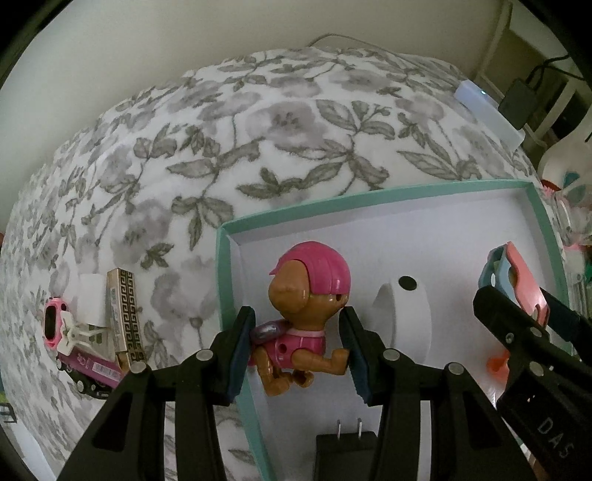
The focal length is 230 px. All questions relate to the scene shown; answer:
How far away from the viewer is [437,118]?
7.16 inches

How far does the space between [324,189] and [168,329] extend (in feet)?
0.500

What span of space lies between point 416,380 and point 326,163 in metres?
0.156

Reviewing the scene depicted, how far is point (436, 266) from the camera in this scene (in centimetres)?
13.5

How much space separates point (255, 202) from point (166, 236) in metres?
0.077

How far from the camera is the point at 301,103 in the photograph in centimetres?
19.1

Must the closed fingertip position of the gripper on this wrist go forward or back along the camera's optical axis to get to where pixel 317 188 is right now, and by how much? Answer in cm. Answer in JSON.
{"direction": "forward", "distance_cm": 3.1}

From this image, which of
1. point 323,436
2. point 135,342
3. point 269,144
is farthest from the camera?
point 269,144

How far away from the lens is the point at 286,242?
0.477 ft

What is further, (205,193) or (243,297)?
(205,193)

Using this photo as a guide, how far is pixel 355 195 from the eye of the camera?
0.124 m

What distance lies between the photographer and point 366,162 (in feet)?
0.545

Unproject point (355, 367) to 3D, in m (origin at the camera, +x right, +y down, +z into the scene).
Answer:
(0.025, 0.048, 0.084)

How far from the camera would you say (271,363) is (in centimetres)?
10.0

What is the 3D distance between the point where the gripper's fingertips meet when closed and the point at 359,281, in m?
0.044

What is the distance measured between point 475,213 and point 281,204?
161 mm

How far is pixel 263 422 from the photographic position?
0.115m

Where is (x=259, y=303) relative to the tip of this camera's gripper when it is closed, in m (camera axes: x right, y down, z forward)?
(-0.021, -0.004, 0.007)

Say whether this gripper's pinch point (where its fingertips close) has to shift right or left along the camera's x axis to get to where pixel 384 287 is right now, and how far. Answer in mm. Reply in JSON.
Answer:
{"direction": "right", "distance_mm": 45}

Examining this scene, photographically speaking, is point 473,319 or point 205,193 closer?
point 473,319

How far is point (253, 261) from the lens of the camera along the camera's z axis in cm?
14.4

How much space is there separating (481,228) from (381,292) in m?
0.120

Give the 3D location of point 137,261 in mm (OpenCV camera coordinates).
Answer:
(-130, 6, 155)

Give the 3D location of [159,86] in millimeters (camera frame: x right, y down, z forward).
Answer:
(-219, -271, 243)

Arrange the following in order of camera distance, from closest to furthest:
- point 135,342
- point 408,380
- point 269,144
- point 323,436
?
point 408,380, point 323,436, point 135,342, point 269,144

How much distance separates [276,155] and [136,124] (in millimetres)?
227

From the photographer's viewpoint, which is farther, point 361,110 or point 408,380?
point 361,110
